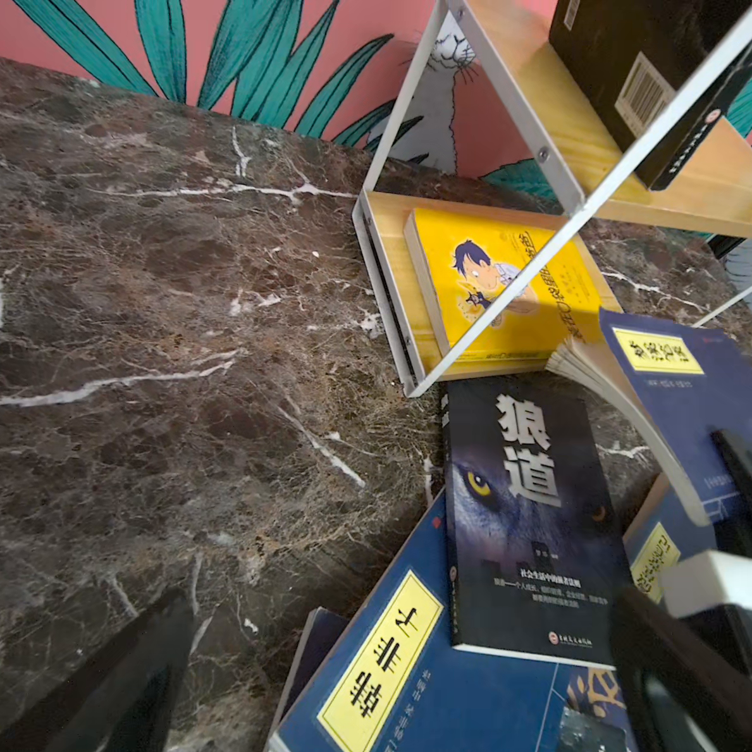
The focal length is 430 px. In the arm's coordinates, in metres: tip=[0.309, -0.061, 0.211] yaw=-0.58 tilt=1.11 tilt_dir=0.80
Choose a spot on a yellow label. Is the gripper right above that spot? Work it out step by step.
Yellow label: pixel (353, 715)
Spot straight below the gripper: (268, 657)
Offset right in the image: about 0.038 m
Offset up in the image: about -0.024 m
Image right, in the arm's axes = (cos(yaw), sin(yaw)) = (cos(-0.58), sin(-0.58)) = (0.836, -0.548)
Image up, in the arm's axes = (-sin(yaw), cos(yaw)) = (0.548, 0.836)
Move = offset right * image right + offset up * image up = 0.038 * (0.836, -0.548) + (-0.024) * (0.548, 0.836) = (0.019, -0.041) m
Goal = tip + move = (0.309, -0.061) + (0.019, -0.041) = (0.328, -0.102) m
Distance to move = sqrt(0.019^2 + (-0.041)^2) = 0.045 m
Lined up (within 0.02 m)? 0.045 >= 0.02, so no
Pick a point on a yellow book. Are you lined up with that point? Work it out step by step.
Yellow book: pixel (470, 254)
Spot straight below the gripper: (268, 657)
Offset right in the image: about 0.132 m
Offset up in the image: about 0.303 m
Image right, in the arm's axes = (cos(yaw), sin(yaw)) = (cos(-0.58), sin(-0.58)) = (0.836, -0.548)
Image up, in the arm's axes = (-sin(yaw), cos(yaw)) = (0.548, 0.836)
Move = offset right * image right + offset up * image up = 0.132 * (0.836, -0.548) + 0.303 * (0.548, 0.836) = (0.276, 0.181) m
Goal = tip + move = (0.309, -0.061) + (0.276, 0.181) = (0.585, 0.120) m
Distance to move = sqrt(0.276^2 + 0.181^2) = 0.330 m
Lined up (within 0.02 m)? 0.330 >= 0.02, so no
